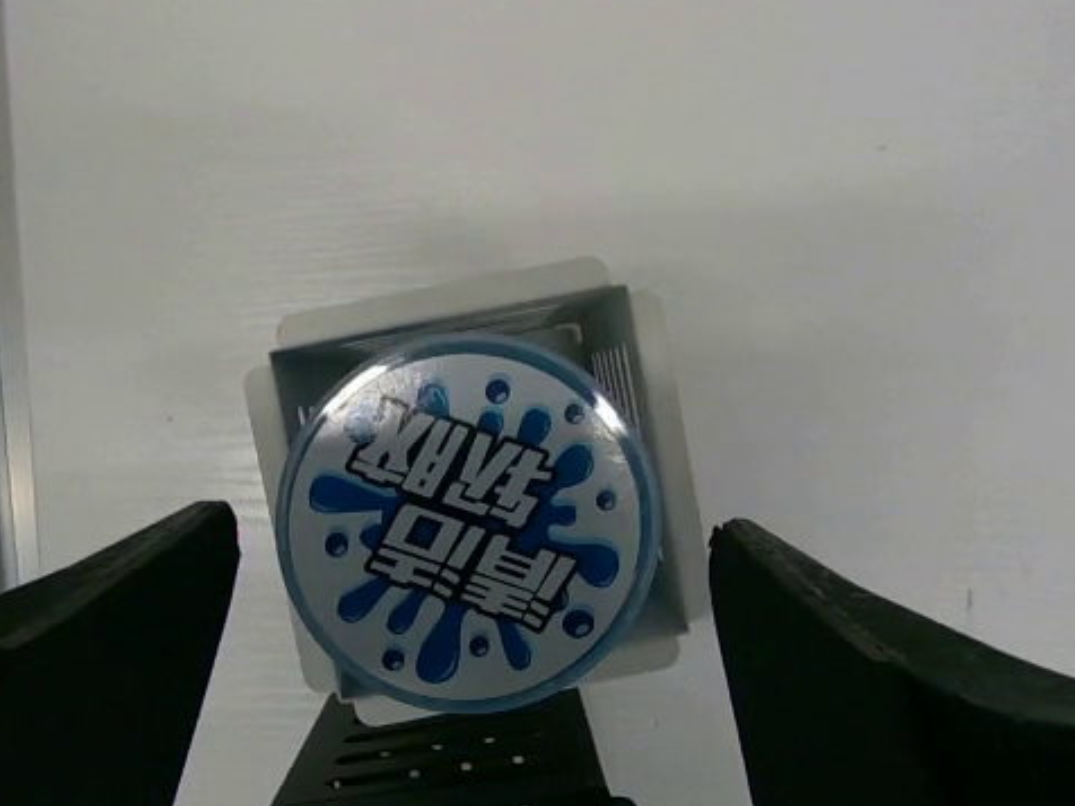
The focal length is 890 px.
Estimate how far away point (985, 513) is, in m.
0.289
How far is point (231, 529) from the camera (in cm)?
15.4
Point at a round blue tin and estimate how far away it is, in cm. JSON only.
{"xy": [466, 520], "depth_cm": 14.7}
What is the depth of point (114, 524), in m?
0.286
